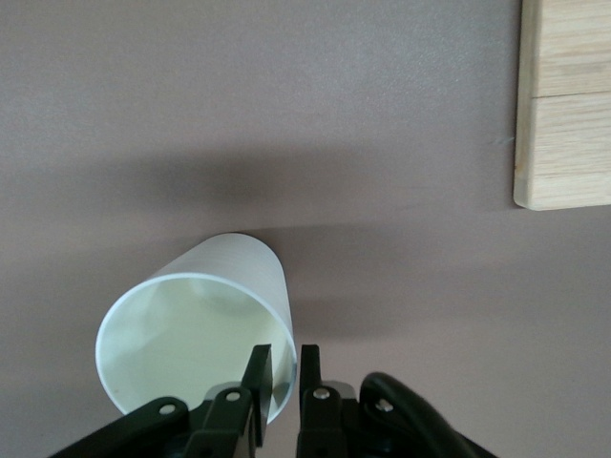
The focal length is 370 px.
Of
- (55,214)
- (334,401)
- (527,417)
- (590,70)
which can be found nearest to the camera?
(334,401)

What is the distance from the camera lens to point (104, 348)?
0.139 m

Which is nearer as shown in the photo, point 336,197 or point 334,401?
point 334,401

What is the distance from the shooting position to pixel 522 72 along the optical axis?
0.176 meters

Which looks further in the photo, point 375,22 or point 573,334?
point 573,334

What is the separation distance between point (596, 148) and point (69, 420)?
34.6 centimetres

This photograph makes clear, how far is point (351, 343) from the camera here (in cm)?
22.3

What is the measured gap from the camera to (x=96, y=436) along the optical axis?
98 mm

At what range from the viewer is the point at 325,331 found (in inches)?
8.71

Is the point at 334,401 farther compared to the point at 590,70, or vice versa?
the point at 590,70

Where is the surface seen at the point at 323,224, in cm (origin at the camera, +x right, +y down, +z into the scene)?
(0.8, -0.3, 20.3)

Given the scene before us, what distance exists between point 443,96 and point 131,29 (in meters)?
0.156

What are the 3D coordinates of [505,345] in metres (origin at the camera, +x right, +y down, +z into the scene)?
(0.120, 0.070, 0.223)

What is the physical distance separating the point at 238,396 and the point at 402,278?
12.3 centimetres

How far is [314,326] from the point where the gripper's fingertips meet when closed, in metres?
0.058

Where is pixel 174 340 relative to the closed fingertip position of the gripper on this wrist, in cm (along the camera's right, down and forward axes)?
(-5.3, -0.7, 1.2)

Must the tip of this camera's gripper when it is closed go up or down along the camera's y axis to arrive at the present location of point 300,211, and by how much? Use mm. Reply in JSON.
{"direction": "up", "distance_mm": 70}

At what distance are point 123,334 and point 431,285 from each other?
16.0cm

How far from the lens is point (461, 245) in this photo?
20.5cm

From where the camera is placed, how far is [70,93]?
7.28 inches

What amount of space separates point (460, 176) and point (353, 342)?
0.372ft

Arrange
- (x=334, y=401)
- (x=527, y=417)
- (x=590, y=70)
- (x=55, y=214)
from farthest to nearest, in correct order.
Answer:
1. (x=527, y=417)
2. (x=55, y=214)
3. (x=590, y=70)
4. (x=334, y=401)

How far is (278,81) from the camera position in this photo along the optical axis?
0.183 m

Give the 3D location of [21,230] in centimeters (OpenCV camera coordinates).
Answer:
(-16.0, 0.0, 20.5)

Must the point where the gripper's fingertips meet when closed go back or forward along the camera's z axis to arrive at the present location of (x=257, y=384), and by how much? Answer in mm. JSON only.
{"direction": "back", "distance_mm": 36}

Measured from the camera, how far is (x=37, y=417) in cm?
24.0

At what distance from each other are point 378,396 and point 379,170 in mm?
118
